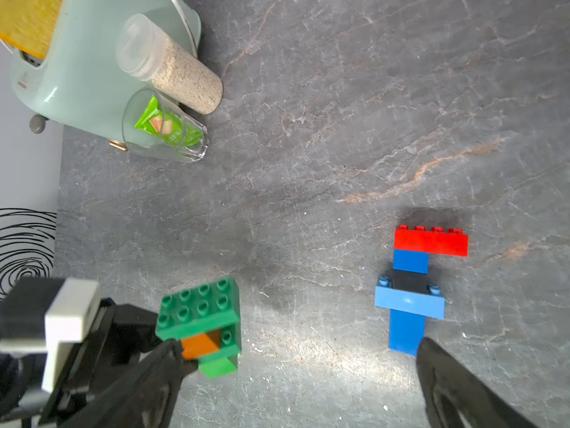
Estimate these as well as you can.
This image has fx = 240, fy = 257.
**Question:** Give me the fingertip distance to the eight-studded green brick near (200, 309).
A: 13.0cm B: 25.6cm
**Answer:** A

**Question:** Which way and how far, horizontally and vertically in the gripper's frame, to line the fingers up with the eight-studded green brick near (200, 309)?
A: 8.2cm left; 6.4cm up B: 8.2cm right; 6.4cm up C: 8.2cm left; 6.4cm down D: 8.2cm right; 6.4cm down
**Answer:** C

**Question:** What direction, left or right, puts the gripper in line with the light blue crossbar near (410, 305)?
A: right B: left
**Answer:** A

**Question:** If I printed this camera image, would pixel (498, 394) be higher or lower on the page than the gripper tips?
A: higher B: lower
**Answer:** B

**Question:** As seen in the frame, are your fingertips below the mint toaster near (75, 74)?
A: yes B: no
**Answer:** A

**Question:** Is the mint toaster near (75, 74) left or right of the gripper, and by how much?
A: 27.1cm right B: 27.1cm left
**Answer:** B

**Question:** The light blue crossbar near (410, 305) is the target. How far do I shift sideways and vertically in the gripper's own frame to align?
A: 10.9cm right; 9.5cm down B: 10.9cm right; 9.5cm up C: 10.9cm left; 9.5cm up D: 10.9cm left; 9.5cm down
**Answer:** A

